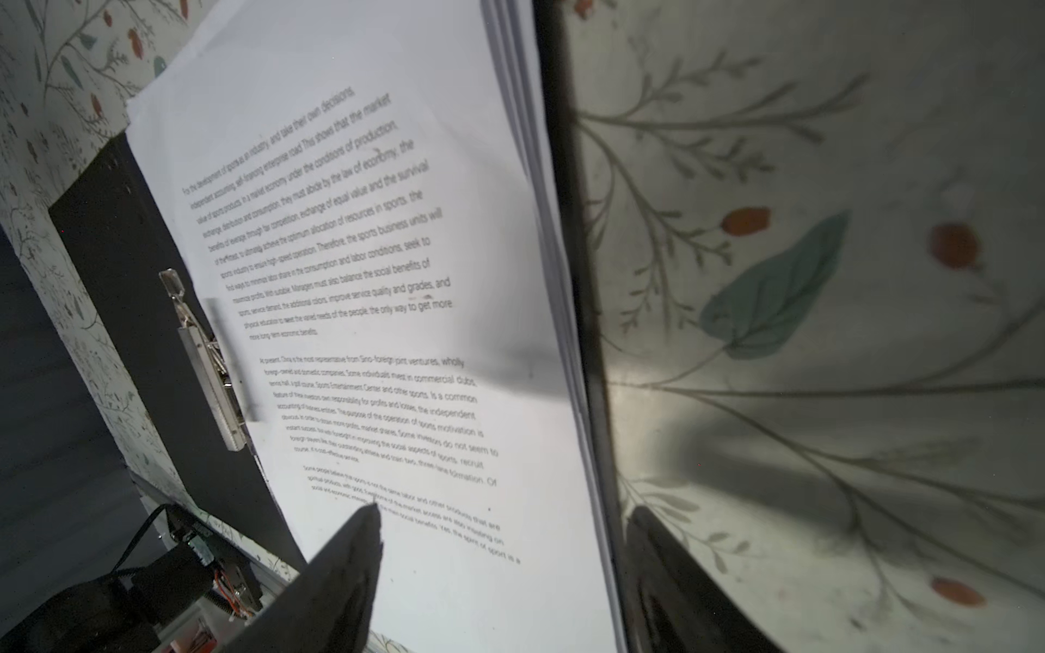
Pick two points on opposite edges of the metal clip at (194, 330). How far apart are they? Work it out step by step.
Actual size ≈ 10.8 cm
Edge pixels: (168, 268), (243, 446)
Apparent size = √((243 − 168)² + (446 − 268)²) = 193 px
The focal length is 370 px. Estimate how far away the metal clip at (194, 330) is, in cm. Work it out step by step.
Distance from the camera = focal length × actual size ÷ apparent size = 370 × 10.8 ÷ 193 = 20.7 cm
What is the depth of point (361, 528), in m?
0.081
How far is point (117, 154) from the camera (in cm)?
20.9
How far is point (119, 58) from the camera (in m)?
0.183
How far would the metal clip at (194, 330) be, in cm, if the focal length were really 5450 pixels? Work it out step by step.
Distance from the camera = focal length × actual size ÷ apparent size = 5450 × 10.8 ÷ 193 = 305.0 cm
